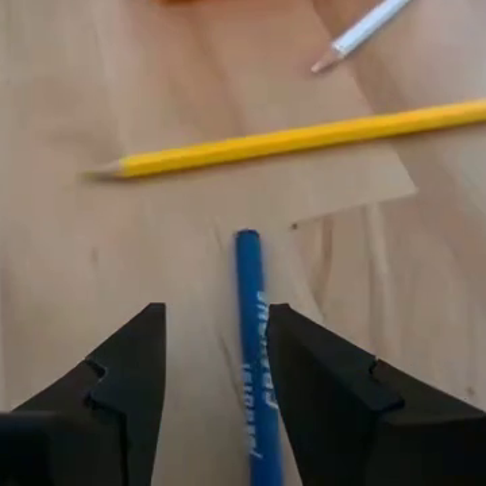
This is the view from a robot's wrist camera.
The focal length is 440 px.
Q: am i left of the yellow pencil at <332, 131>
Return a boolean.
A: True
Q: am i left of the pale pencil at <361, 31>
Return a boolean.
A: True
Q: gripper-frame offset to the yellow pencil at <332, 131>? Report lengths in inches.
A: 1.6 inches right, then 1.6 inches up, then 2.2 inches forward.
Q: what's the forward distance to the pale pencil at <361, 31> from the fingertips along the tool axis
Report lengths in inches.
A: 3.6 inches.
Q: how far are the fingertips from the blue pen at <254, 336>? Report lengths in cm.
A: 1.7 centimeters.
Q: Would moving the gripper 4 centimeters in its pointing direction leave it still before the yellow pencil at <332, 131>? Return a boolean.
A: True
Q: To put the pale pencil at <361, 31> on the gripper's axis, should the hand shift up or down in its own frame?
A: Up.
